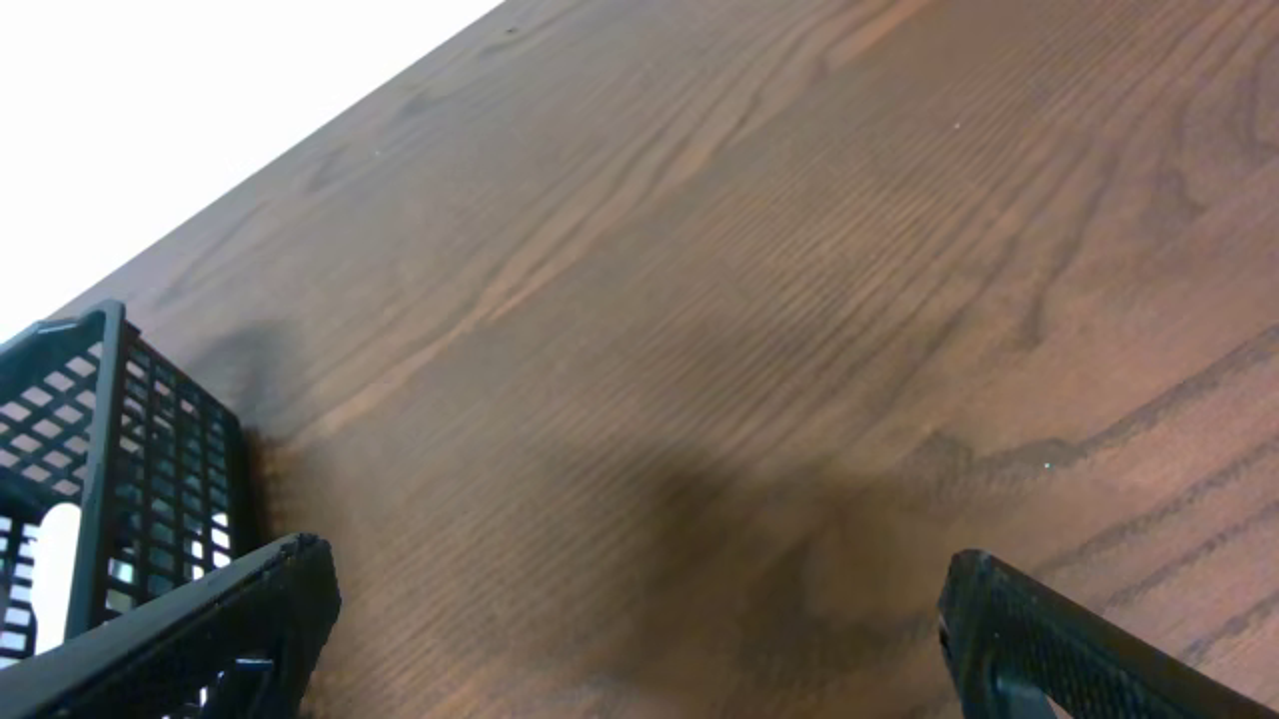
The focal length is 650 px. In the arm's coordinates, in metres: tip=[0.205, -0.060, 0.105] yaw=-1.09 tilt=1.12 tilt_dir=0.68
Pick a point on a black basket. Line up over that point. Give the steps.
Black basket: at (112, 466)
Where the gripper would land: (796, 716)
Offset right in the image ~ -0.216 m
Offset up in the image ~ 0.078 m
Image right, in the arm's axes = (cos(yaw), sin(yaw)) = (cos(-1.09), sin(-1.09)) = (0.462, -0.887)
Image up, in the arm's axes = (-sin(yaw), cos(yaw)) = (0.887, 0.462)
Move = offset right * image right + offset up * image up = -0.216 * (0.462, -0.887) + 0.078 * (0.887, 0.462) = (-0.031, 0.228) m
Goal = tip + move = (0.205, -0.060) + (-0.031, 0.228) = (0.174, 0.168) m
Distance to move = sqrt((-0.031)**2 + 0.228**2) = 0.230 m
Lined up before moving (within 0.02 m)? 0.230 >= 0.02, so no
